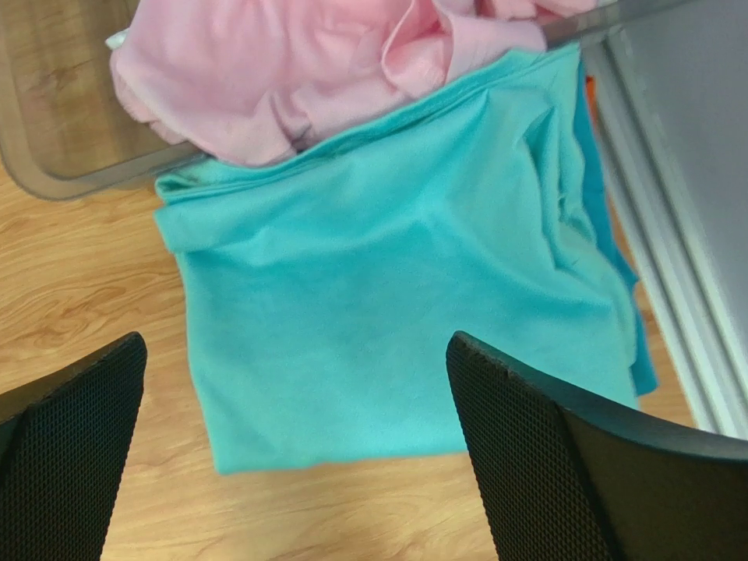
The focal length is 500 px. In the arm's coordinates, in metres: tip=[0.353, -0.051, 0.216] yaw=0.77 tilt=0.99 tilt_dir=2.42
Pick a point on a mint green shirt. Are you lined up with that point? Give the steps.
Mint green shirt: pixel (394, 292)
Going straight down, the gripper lands at: (334, 333)
Error right in the image ≈ 0.034 m
Error up in the image ≈ 0.024 m
Image right, in the arm's axes = (cos(yaw), sin(yaw)) = (cos(0.77), sin(0.77)) = (0.718, 0.696)
Image up, in the arm's axes = (-sin(yaw), cos(yaw)) = (-0.696, 0.718)
Move = error right * image right + error up * image up = 0.034 * (0.718, 0.696) + 0.024 * (-0.696, 0.718) = (0.008, 0.041) m
New position = tip + move = (0.353, -0.051) + (0.008, 0.041) = (0.361, -0.010) m
Distance to move = sqrt(0.008^2 + 0.041^2) = 0.042 m
Lined up (within 0.02 m)? 0.042 >= 0.02, so no
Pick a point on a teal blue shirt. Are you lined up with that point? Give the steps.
Teal blue shirt: pixel (617, 263)
Going straight down, the gripper lands at: (334, 333)
Error right in the image ≈ 0.147 m
Error up in the image ≈ 0.035 m
Image right, in the arm's axes = (cos(yaw), sin(yaw)) = (cos(0.77), sin(0.77)) = (0.718, 0.696)
Image up, in the arm's axes = (-sin(yaw), cos(yaw)) = (-0.696, 0.718)
Move = error right * image right + error up * image up = 0.147 * (0.718, 0.696) + 0.035 * (-0.696, 0.718) = (0.081, 0.127) m
New position = tip + move = (0.353, -0.051) + (0.081, 0.127) = (0.434, 0.076) m
Distance to move = sqrt(0.081^2 + 0.127^2) = 0.151 m
Lined up (within 0.02 m)? 0.151 >= 0.02, so no
